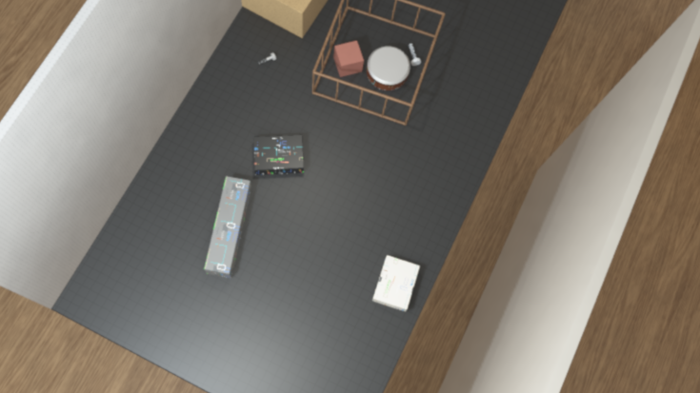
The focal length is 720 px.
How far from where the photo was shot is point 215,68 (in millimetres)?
1454

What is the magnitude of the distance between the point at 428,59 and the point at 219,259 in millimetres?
544

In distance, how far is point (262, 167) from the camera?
4.481ft

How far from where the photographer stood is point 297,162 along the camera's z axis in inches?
54.06

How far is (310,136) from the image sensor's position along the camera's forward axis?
1.422 meters

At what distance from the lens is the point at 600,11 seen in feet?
8.644

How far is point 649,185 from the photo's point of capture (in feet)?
8.009

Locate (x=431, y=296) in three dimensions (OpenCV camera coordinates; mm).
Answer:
(258, 315, 2279)

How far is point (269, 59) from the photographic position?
145.8 centimetres

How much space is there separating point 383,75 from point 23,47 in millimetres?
1580

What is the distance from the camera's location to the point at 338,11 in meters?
1.405

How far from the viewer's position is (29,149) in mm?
1364

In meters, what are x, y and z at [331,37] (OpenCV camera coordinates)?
(-0.036, -0.314, 1.433)

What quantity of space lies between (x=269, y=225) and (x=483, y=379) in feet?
2.165

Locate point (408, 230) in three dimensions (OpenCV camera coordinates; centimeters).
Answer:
(11.0, 6.5, 137.6)

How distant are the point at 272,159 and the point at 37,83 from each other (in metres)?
0.445

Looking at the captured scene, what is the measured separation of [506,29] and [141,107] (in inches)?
34.63

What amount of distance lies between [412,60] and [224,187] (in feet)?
1.521
